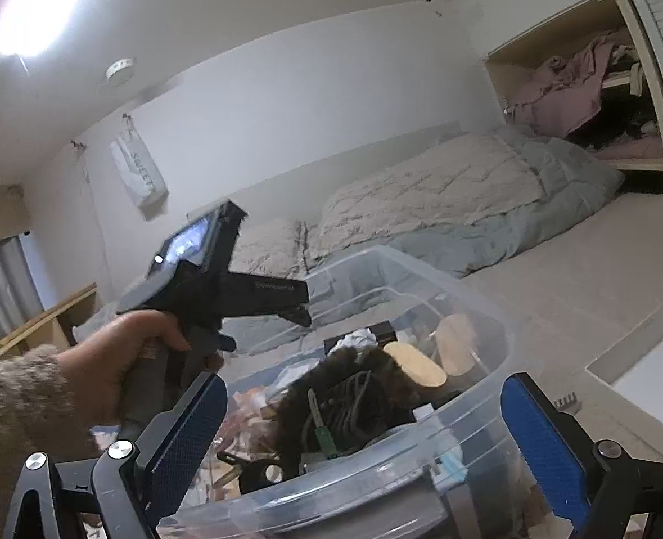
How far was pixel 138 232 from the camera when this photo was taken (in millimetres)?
1296

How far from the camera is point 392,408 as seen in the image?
10.39 inches

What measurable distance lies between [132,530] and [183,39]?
1.31 meters

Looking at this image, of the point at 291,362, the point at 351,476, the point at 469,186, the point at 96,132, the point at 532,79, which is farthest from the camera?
the point at 96,132

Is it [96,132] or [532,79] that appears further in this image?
[96,132]

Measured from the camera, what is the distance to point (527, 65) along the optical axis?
1.22 meters

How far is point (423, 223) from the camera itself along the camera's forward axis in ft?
2.99

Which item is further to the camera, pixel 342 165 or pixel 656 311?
pixel 342 165

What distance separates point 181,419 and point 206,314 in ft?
0.51

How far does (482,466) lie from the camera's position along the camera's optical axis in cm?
17.0

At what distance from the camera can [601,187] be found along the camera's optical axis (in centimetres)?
75.8

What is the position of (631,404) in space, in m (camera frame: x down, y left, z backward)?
(0.132, -0.288, -0.223)

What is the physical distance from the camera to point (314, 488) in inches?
5.15

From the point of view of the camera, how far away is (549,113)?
0.98 m

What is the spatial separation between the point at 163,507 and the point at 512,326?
7.12 inches

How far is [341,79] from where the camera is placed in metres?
1.23

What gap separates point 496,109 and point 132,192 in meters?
1.55

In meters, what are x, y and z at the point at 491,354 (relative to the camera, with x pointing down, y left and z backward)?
(0.056, -0.104, -0.206)

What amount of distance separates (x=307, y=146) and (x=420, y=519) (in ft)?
4.29

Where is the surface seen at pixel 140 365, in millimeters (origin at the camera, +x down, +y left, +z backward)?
(64, 132, -206)

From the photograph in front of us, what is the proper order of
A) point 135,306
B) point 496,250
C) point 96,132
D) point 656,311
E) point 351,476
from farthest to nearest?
point 96,132, point 496,250, point 656,311, point 135,306, point 351,476

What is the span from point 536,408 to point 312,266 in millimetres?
859
